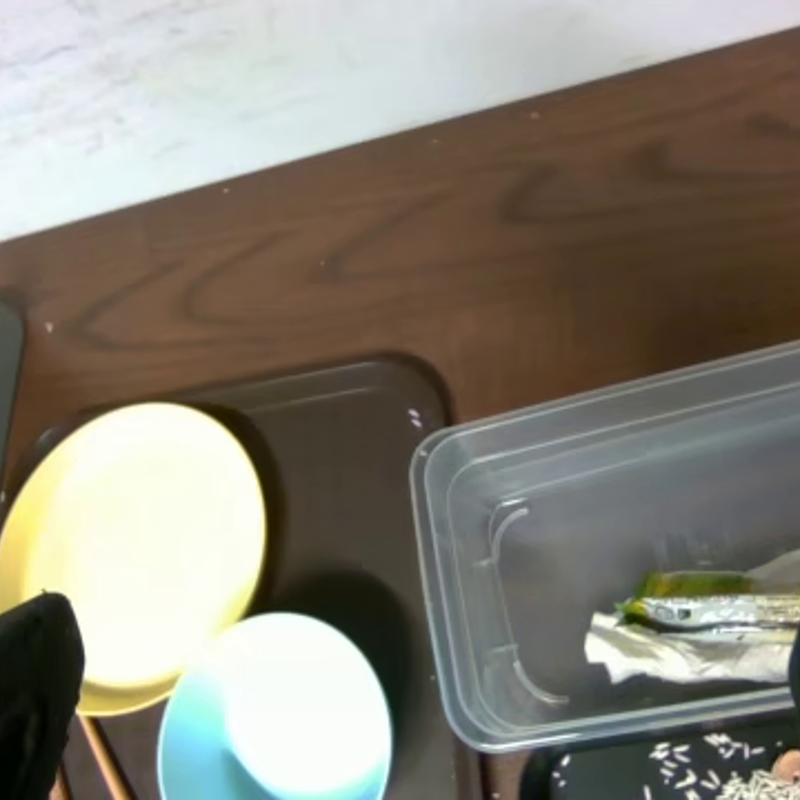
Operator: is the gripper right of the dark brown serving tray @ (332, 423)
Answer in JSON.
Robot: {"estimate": true}
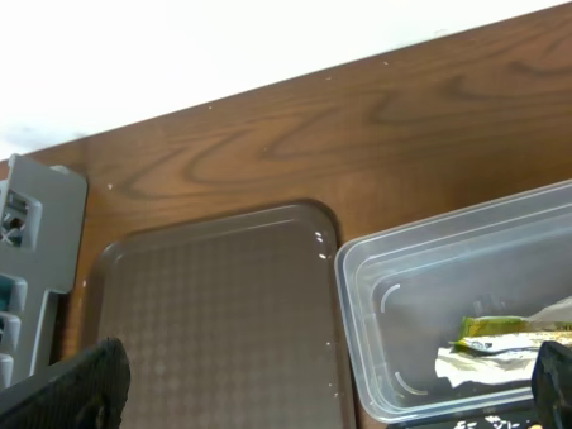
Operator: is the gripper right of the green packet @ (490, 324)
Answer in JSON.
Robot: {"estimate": false}
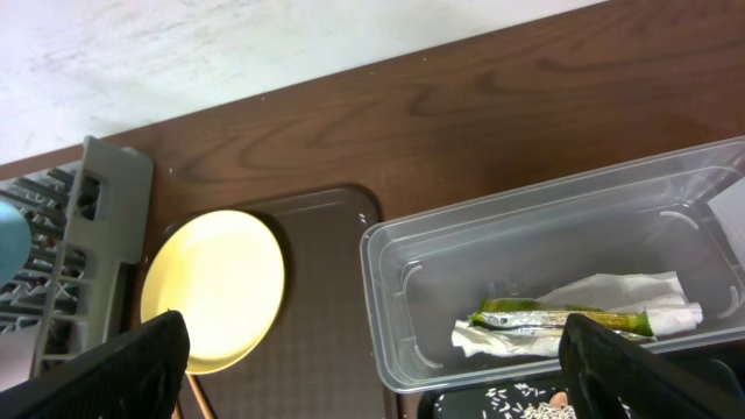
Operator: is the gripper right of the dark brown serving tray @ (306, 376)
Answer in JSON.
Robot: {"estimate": true}
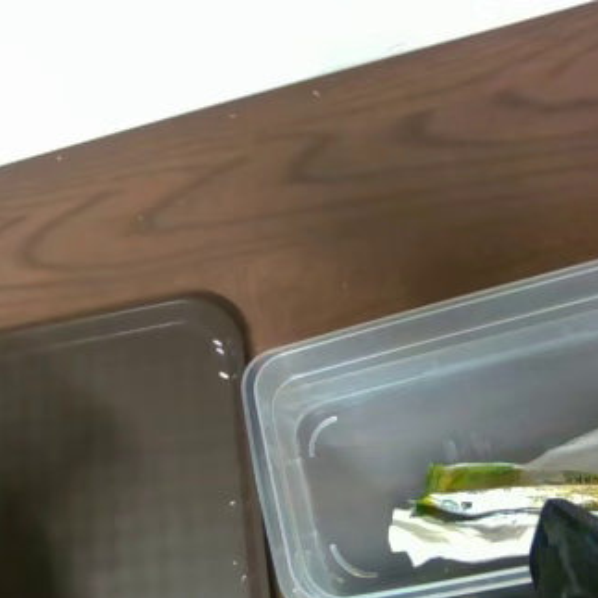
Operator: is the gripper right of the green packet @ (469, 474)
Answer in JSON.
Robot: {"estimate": false}
